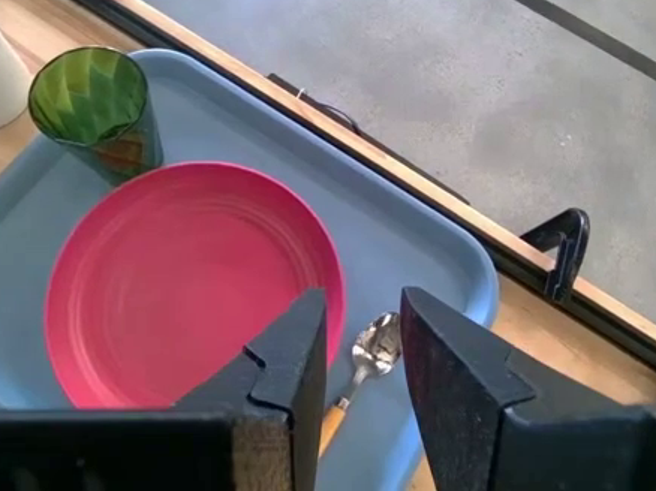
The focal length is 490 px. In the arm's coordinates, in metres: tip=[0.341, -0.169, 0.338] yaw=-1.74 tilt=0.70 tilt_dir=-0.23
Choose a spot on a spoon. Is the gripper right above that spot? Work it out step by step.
Spoon: pixel (378, 349)
Spot straight below the gripper: (314, 373)
Offset right in the image ≈ 0.056 m
Offset up in the image ≈ 0.021 m
Image right, in the arm's axes = (cos(yaw), sin(yaw)) = (cos(-1.74), sin(-1.74)) = (-0.168, -0.986)
Image up, in the arm's axes = (-sin(yaw), cos(yaw)) = (0.986, -0.168)
Move = offset right * image right + offset up * image up = 0.056 * (-0.168, -0.986) + 0.021 * (0.986, -0.168) = (0.011, -0.059) m
New position = tip + move = (0.341, -0.169) + (0.011, -0.059) = (0.352, -0.228) m
Distance to move = sqrt(0.011^2 + (-0.059)^2) = 0.060 m
Lined up (within 0.02 m)? 0.060 >= 0.02, so no
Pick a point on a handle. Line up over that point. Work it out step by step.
Handle: pixel (334, 416)
Spot straight below the gripper: (314, 373)
Offset right in the image ≈ 0.018 m
Offset up in the image ≈ -0.035 m
Image right, in the arm's axes = (cos(yaw), sin(yaw)) = (cos(-1.74), sin(-1.74)) = (-0.168, -0.986)
Image up, in the arm's axes = (-sin(yaw), cos(yaw)) = (0.986, -0.168)
Move = offset right * image right + offset up * image up = 0.018 * (-0.168, -0.986) + (-0.035) * (0.986, -0.168) = (-0.038, -0.012) m
New position = tip + move = (0.341, -0.169) + (-0.038, -0.012) = (0.303, -0.181) m
Distance to move = sqrt((-0.038)^2 + (-0.012)^2) = 0.040 m
Lined up before moving (within 0.02 m)? 0.040 >= 0.02, so no
